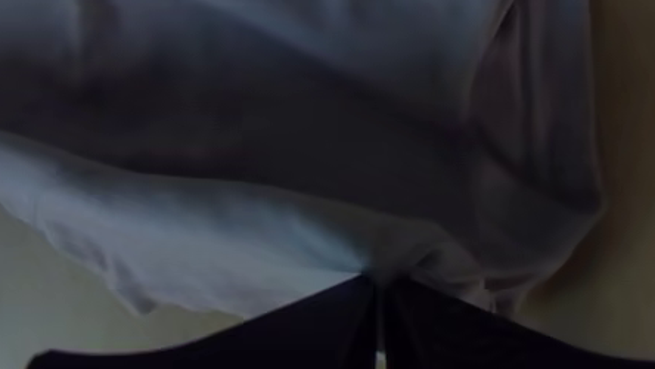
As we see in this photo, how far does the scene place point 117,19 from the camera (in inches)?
8.43

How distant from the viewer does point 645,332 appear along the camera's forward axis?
0.629 feet

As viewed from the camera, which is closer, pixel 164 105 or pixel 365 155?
pixel 365 155

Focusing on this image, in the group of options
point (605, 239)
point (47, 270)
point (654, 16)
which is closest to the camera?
point (654, 16)

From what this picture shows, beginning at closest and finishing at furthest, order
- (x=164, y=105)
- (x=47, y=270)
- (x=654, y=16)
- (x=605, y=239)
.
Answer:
(x=654, y=16) < (x=605, y=239) < (x=164, y=105) < (x=47, y=270)

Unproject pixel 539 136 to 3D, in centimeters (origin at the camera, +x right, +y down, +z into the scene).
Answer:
(8.0, -1.8, 18.0)

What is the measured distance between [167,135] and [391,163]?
9.6 centimetres

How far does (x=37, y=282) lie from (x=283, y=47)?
222mm

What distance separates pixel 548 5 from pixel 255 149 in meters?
0.125

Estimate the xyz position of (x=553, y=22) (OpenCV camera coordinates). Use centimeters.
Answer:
(8.4, -6.0, 16.9)

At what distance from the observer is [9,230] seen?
0.901 feet

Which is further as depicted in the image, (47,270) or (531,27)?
(47,270)

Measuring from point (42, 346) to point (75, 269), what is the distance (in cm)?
8.7

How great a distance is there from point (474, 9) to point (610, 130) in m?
0.074

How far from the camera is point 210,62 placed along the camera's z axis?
20.4 centimetres

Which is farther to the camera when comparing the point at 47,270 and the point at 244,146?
the point at 47,270

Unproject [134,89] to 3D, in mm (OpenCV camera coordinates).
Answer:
(-88, -42, 216)

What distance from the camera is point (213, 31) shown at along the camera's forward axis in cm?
20.2

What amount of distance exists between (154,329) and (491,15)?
22.6 centimetres

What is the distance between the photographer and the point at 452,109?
0.573ft

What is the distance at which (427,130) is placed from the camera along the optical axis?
0.181 m

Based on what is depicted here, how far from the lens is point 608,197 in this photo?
182 mm

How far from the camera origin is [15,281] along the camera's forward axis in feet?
0.937
